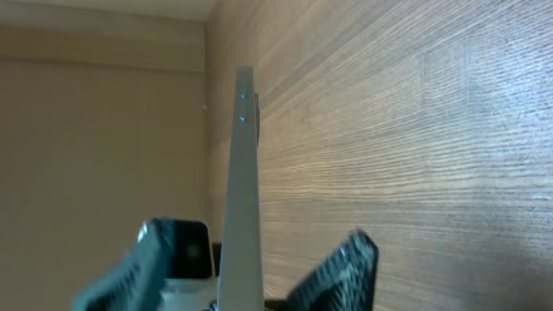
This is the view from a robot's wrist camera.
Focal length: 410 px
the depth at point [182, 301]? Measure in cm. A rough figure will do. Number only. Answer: 23
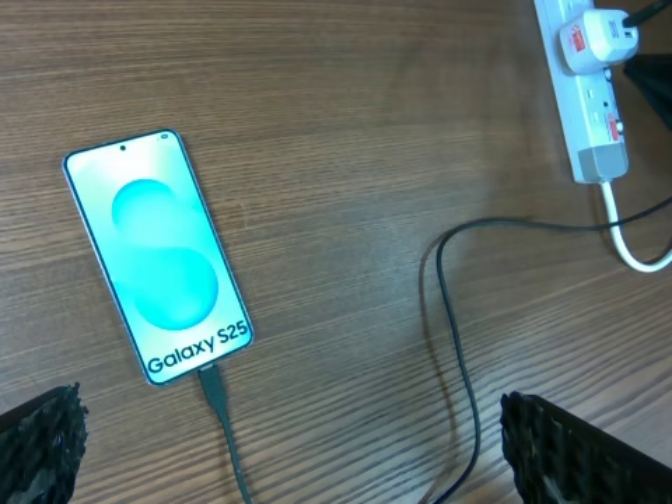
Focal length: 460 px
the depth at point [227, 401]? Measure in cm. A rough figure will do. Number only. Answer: 28
